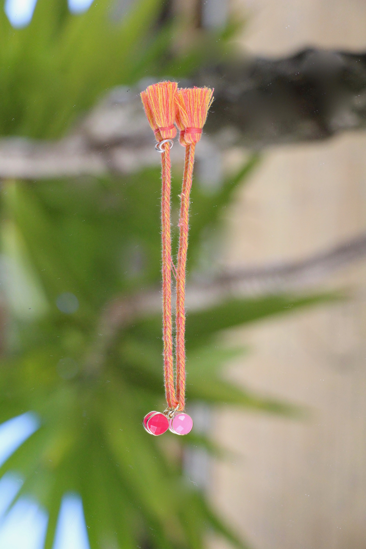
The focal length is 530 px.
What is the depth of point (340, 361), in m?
0.239
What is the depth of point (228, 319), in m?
0.241
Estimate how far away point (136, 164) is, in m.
0.234
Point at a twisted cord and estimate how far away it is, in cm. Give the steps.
Location: (182, 277)
Edges: (178, 409), (188, 145)
Size in pixels = √((188 − 178)² + (409 − 145)²) = 264 px
Real size ≈ 9.3 cm
Distance = focal length × real size / size in pixels = 530 × 9.3 / 264 = 18.7 cm
